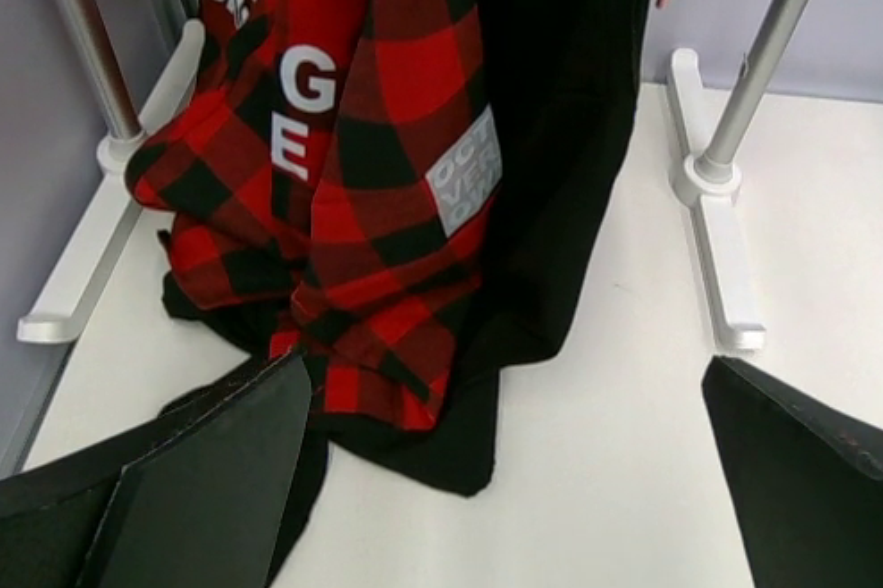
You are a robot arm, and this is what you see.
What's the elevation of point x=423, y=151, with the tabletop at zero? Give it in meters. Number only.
0.232
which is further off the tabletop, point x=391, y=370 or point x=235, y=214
point x=235, y=214
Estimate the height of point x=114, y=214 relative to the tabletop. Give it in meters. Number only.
0.020
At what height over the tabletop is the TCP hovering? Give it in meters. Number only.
0.321
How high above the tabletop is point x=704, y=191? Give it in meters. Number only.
0.024
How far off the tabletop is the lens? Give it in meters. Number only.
0.451
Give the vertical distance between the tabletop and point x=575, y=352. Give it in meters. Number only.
0.000
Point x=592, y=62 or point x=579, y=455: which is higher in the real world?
point x=592, y=62
